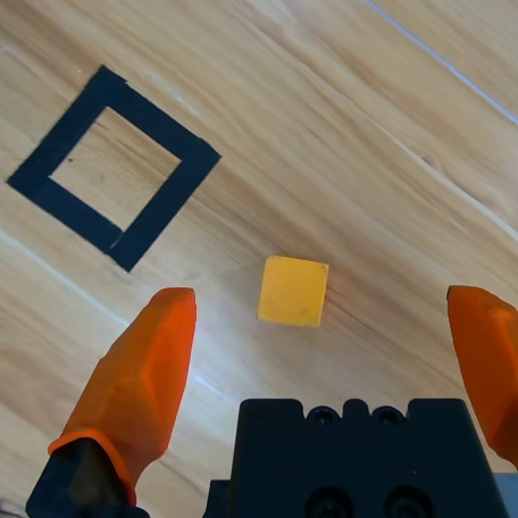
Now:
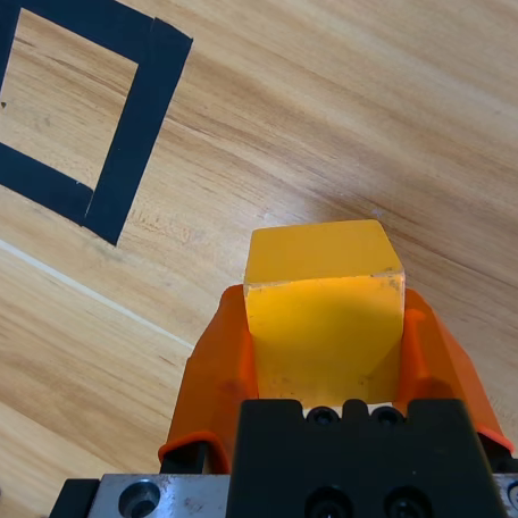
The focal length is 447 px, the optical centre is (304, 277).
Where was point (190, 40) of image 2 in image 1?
[220, 156]
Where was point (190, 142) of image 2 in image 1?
[204, 216]
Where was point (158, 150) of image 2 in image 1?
[180, 215]
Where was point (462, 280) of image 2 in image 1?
[360, 333]
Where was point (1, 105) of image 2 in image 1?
[68, 160]
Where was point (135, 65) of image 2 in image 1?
[179, 160]
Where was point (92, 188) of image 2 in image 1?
[122, 230]
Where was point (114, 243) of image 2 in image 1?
[128, 271]
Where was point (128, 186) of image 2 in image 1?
[151, 234]
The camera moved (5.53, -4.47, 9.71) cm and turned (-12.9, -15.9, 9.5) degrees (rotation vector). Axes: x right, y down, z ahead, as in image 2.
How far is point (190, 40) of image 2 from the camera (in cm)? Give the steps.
Same point in image 1: (220, 156)
Lens distortion: small
Corrected for the turn = (220, 156) rotated by (12.9, 15.9, -9.5) degrees = (314, 49)
Parallax in x = 314 - 190 = 124 px
Pixels from centre = 314 - 304 = 10 px
Depth = (focal length * move right - pixels from centre * move ahead) / parallax = (447 * 5.53 - 10 * 9.71) / 124 = (2471.91 - 97.1) / 124 = 2374.81 / 124 = 19.2 cm
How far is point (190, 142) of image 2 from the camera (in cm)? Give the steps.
Same point in image 1: (204, 216)
Lens distortion: small
Corrected for the turn = (204, 216) rotated by (12.9, 15.9, -9.5) degrees = (310, 119)
Parallax in x = 310 - 190 = 120 px
Pixels from centre = 310 - 304 = 6 px
Depth = (focal length * move right - pixels from centre * move ahead) / parallax = (447 * 5.53 - 6 * 9.71) / 120 = (2471.91 - 58.26) / 120 = 2413.65 / 120 = 20.1 cm
